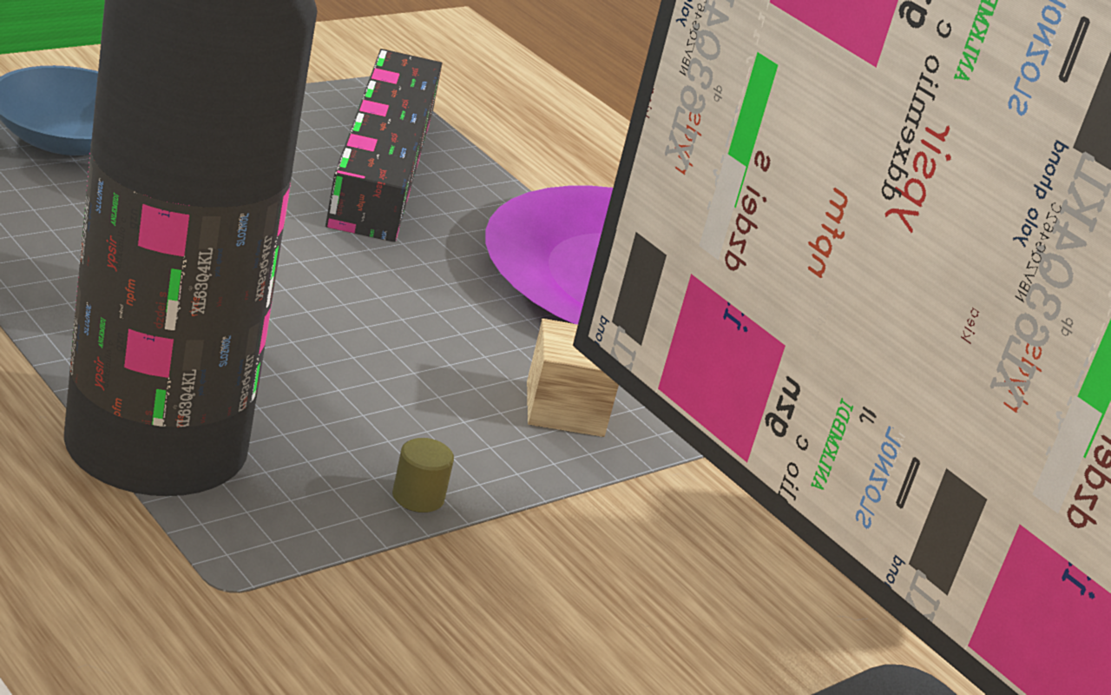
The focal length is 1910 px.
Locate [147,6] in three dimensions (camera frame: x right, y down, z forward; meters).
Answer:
(-0.164, -0.137, 0.768)

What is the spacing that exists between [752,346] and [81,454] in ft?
1.048

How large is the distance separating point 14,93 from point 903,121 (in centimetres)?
63.9

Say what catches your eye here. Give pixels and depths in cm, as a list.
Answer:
- box [384, 146]: 115.5 cm
- bowl [50, 107]: 117.4 cm

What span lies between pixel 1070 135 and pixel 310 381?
1.503 ft

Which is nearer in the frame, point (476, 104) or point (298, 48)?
point (298, 48)

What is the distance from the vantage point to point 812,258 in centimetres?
77.2

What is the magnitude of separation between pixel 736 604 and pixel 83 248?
0.346m

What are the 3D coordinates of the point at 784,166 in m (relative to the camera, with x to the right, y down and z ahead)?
(0.093, -0.073, 0.774)

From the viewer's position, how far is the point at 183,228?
31.97 inches

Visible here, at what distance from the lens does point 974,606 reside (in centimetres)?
74.2

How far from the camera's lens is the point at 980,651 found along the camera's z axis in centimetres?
74.4

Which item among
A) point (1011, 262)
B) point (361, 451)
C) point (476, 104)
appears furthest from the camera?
point (476, 104)

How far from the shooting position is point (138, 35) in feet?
2.537

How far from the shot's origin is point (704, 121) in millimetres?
804

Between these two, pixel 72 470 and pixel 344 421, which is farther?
pixel 344 421

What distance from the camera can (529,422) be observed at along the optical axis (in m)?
1.001

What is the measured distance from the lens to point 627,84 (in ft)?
10.381
